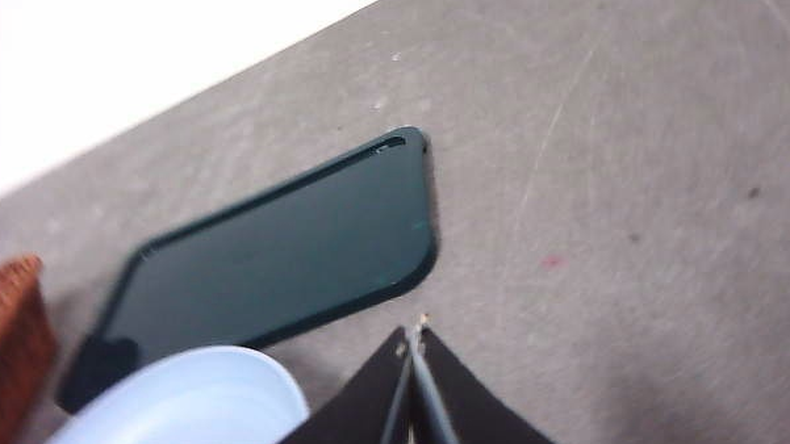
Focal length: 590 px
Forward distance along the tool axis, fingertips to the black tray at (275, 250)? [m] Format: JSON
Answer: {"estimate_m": 0.252}
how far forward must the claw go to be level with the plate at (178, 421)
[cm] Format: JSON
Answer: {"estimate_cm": 14.7}
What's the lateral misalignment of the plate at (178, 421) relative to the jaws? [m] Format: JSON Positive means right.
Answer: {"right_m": -0.121}
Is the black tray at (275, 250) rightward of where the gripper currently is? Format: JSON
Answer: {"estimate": false}
